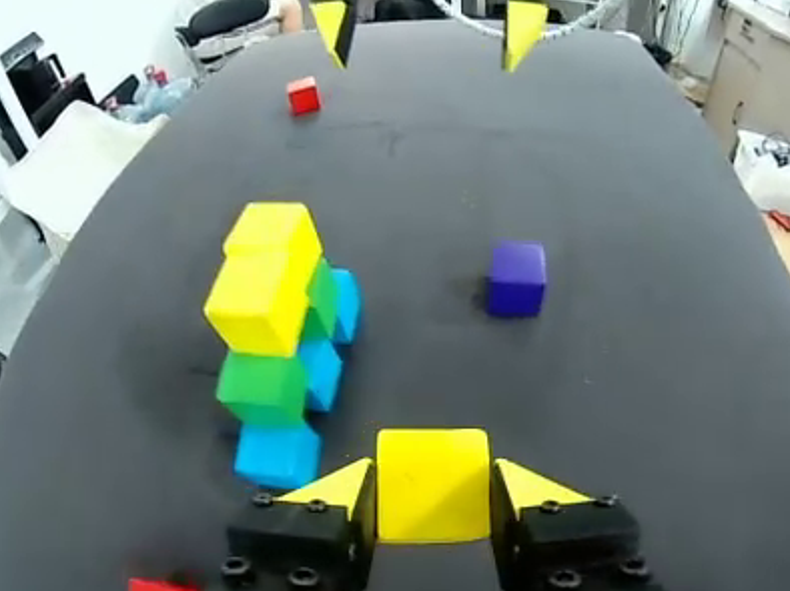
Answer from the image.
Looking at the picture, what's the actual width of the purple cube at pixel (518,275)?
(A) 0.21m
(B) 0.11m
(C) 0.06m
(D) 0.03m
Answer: (D) 0.03m
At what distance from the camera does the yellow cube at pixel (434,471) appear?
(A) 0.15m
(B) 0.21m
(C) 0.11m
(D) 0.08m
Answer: (C) 0.11m
